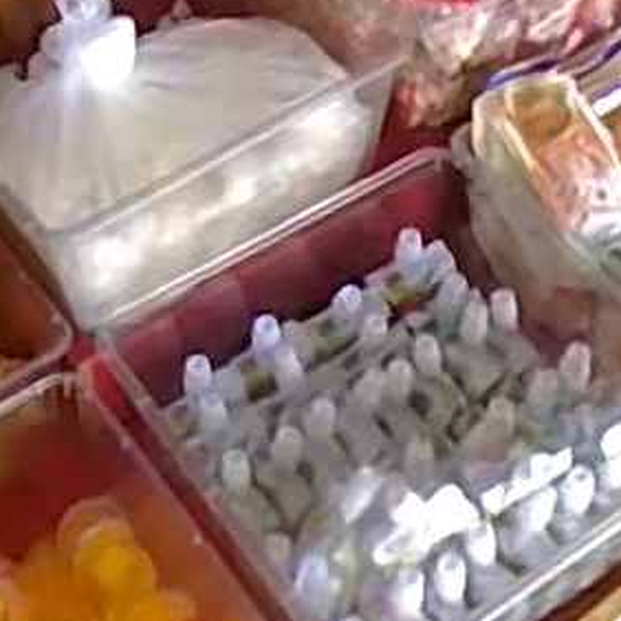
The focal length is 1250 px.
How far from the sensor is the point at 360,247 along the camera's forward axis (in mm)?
967

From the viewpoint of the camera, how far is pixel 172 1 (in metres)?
1.11

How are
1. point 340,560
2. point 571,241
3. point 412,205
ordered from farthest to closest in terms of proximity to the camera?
point 412,205, point 571,241, point 340,560

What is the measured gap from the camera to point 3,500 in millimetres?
912

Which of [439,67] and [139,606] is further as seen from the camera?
[439,67]

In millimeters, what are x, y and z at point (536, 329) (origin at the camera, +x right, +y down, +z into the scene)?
(166, 13, 946)

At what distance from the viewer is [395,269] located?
0.92 metres

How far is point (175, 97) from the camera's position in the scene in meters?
0.90

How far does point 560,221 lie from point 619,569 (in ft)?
0.76

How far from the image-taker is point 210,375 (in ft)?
2.84

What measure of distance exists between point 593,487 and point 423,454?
0.340 feet

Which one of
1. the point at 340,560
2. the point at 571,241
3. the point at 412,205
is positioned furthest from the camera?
the point at 412,205

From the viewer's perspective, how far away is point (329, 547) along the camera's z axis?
0.73 metres

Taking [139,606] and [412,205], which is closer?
[139,606]

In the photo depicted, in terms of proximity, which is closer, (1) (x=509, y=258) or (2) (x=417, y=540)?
(2) (x=417, y=540)

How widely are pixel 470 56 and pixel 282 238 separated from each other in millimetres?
197

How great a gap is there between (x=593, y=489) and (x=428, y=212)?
0.28m

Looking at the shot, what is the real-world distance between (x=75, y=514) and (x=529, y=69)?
18.04 inches

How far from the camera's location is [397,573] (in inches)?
29.57

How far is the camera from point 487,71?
95.4 centimetres

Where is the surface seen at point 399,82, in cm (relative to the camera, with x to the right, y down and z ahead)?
(6.7, -17.1, 93.7)

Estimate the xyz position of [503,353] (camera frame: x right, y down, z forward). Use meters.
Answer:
(0.134, 0.029, 0.899)

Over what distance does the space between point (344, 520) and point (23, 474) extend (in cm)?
28.3
